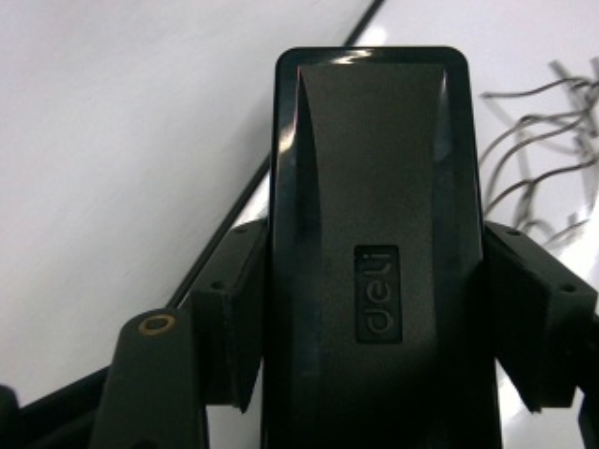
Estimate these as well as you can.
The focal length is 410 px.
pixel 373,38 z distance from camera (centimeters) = 13.9
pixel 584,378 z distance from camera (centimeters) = 6.0
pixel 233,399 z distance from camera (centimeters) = 6.9
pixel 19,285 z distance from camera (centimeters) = 13.7
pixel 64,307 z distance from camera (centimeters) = 13.4
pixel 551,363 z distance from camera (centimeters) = 6.3
